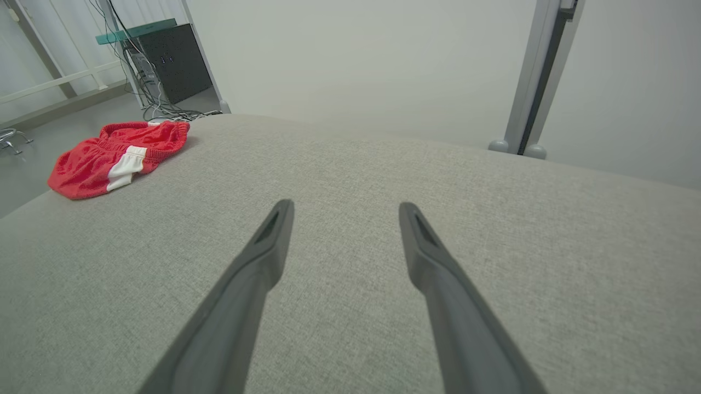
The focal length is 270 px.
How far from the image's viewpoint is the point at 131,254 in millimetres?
241

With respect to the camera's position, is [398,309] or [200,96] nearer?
[398,309]

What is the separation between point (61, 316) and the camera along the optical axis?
0.666 feet

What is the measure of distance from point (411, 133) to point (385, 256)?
0.530 metres

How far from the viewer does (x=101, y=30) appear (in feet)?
8.065

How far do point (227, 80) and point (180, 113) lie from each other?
114.6 centimetres

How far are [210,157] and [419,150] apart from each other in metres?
0.289

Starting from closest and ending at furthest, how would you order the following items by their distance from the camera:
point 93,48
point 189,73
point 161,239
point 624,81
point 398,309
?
point 398,309, point 161,239, point 624,81, point 189,73, point 93,48

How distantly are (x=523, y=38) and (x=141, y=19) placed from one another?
3.158 metres

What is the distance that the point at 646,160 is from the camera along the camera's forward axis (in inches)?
17.78

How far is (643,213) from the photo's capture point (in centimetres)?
21.9

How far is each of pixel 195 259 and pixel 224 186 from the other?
10.8 cm

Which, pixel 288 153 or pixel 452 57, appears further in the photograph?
pixel 452 57

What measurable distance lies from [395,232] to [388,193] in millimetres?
54

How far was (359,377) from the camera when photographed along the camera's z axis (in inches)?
5.70

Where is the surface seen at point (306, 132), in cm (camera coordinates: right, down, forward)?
(-6.8, -10.0, 43.5)

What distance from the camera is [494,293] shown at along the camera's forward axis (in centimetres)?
17.2

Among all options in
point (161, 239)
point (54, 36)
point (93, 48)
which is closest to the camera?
point (161, 239)

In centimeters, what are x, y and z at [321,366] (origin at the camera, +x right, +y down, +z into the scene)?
(-1.6, 10.0, 15.2)

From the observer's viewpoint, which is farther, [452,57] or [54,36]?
[54,36]

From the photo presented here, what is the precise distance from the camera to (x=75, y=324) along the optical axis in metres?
0.196

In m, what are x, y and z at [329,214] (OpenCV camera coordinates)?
(-0.018, 0.020, 0.249)

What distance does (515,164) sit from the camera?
303 millimetres
